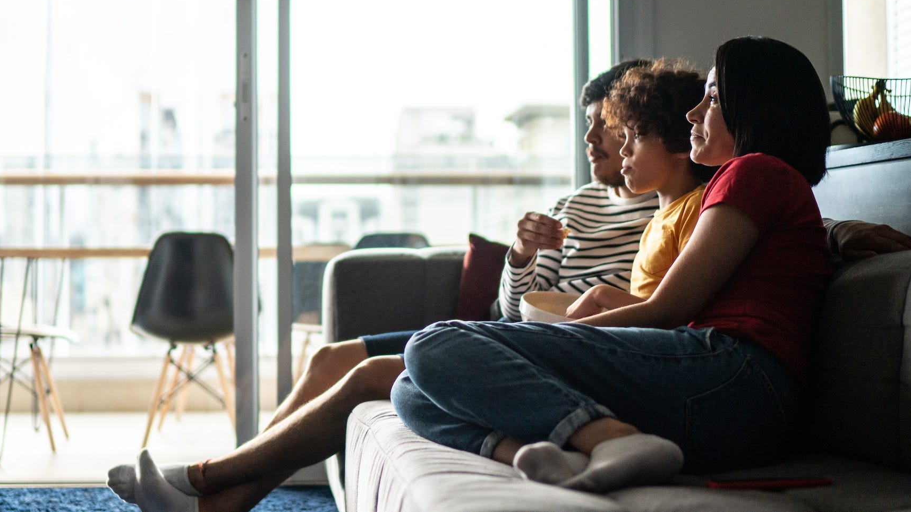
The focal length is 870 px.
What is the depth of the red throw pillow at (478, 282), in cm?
238.3
